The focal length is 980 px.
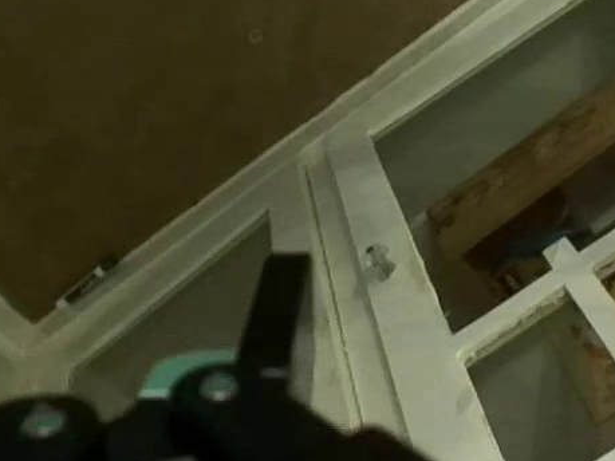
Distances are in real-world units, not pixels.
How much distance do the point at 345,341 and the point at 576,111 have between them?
323 mm

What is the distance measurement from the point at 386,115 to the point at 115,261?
494 mm

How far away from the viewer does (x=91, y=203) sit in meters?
1.464

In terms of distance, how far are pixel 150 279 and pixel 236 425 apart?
4.488ft

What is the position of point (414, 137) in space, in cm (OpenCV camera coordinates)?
(13.6, -11.8, 123.3)

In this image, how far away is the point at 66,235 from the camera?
4.891 ft

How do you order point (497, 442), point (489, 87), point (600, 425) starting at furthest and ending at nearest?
1. point (489, 87)
2. point (600, 425)
3. point (497, 442)

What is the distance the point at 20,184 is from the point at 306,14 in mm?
478

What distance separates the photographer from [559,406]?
81.7 cm

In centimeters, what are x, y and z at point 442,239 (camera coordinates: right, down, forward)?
(13.5, 0.8, 97.0)

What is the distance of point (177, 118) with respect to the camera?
139.9 centimetres

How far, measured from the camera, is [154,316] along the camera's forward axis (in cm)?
142.9

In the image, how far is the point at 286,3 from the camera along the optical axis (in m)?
1.326

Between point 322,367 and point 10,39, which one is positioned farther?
point 10,39

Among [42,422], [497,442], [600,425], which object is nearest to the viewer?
[42,422]

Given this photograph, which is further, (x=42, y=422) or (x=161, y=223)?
(x=161, y=223)

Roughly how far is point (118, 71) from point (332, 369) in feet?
2.050

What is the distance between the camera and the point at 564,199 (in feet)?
3.171

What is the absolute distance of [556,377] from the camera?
2.664 ft

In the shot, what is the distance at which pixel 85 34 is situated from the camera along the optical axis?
4.385 ft

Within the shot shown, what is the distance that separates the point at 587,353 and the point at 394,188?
0.410 meters

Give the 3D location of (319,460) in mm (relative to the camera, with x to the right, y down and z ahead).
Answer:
(1, 22, 96)

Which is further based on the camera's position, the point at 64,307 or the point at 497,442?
the point at 64,307
